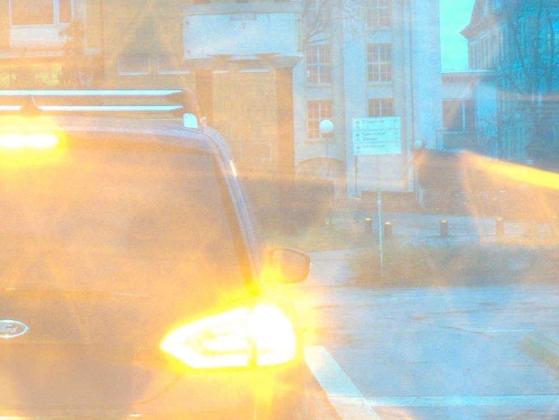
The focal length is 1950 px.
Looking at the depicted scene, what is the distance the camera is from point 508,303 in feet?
44.3

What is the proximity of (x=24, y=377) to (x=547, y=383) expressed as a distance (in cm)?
834

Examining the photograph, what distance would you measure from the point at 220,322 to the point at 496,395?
8082mm

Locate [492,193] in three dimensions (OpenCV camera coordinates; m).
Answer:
(1.47, -0.12, 13.45)

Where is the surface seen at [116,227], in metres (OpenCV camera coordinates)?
(-0.46, 0.05, 5.51)

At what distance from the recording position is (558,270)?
1343cm

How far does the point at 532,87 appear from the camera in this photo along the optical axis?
528 inches

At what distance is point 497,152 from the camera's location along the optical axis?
44.4 feet

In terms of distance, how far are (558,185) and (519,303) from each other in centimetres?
84

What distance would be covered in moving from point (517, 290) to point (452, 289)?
45cm

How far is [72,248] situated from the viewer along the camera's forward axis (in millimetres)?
5527

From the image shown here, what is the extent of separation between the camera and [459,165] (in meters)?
13.5

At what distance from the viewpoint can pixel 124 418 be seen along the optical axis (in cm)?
552

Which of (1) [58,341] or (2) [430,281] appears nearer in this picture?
(1) [58,341]

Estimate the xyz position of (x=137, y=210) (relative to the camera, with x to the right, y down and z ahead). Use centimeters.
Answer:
(-41, 0, 554)

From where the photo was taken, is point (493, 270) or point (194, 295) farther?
point (493, 270)

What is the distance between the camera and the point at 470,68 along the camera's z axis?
13557mm

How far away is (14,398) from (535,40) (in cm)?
846

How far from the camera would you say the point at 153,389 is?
5541mm

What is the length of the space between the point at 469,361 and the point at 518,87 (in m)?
1.91

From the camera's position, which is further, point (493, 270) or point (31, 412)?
point (493, 270)
